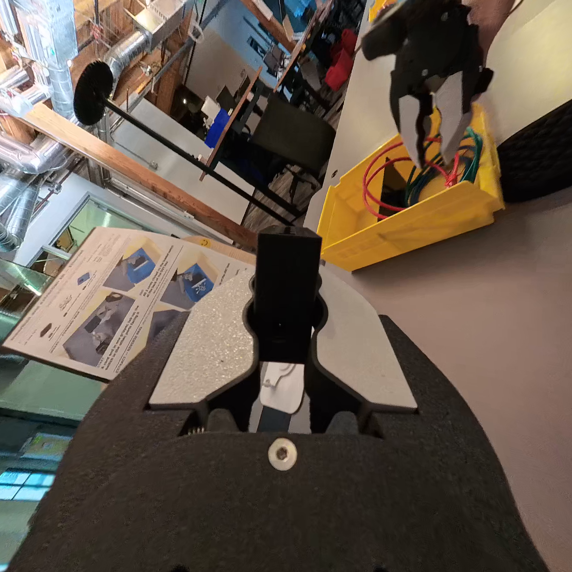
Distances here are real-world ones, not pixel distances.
distance between the spot at pixel (544, 260) and the spot at pixel (121, 359) - 0.60m.
the spot at pixel (532, 505) depth - 0.21m.
lens-to-spot at pixel (121, 359) distance - 0.40m.
